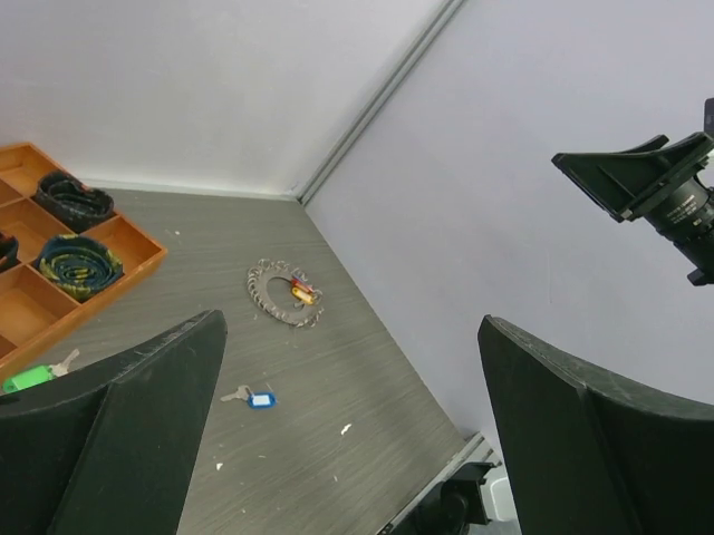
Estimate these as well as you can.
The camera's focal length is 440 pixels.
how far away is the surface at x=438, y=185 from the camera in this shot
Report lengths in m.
Approx. 0.970 m.
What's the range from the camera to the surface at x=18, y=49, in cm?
Approx. 55.3 cm.
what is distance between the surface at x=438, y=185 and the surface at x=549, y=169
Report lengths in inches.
Approx. 9.1 in.
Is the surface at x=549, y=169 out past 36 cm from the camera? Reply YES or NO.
YES.
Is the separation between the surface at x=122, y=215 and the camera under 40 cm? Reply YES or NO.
NO.
